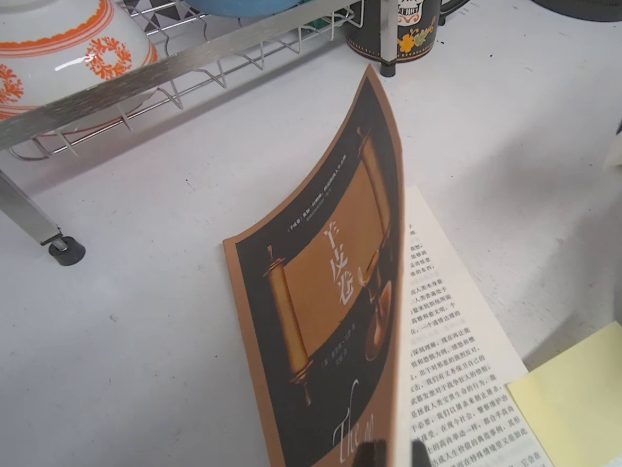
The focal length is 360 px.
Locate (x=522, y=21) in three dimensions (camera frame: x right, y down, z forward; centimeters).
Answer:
(25.1, -23.5, 39.8)

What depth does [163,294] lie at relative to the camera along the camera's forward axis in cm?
24.4

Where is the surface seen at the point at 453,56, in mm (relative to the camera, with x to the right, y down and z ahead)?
(154, -177, 368)

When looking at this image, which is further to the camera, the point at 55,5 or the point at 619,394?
the point at 55,5

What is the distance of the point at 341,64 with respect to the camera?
36.7 cm

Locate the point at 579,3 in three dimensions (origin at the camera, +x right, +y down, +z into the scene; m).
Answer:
(0.316, -0.253, 0.386)

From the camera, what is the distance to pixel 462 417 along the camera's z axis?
0.186 m

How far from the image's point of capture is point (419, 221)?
0.256m

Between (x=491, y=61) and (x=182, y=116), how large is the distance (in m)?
0.313

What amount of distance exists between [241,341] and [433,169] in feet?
0.628

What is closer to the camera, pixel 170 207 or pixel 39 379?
pixel 39 379

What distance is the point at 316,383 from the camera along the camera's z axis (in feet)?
0.556

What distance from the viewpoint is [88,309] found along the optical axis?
24.3cm

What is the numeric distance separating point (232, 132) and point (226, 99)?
0.043 metres

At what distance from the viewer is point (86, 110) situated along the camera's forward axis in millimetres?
227

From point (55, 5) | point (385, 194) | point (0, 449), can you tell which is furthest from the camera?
point (55, 5)

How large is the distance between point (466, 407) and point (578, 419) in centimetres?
6.1

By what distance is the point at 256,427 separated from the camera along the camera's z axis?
0.644 feet

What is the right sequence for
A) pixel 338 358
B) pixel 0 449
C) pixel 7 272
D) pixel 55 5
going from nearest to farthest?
pixel 338 358, pixel 0 449, pixel 55 5, pixel 7 272

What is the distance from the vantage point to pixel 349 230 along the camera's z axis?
0.531 ft

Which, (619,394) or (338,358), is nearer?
(338,358)

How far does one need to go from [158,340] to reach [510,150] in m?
0.299

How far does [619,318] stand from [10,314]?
387mm
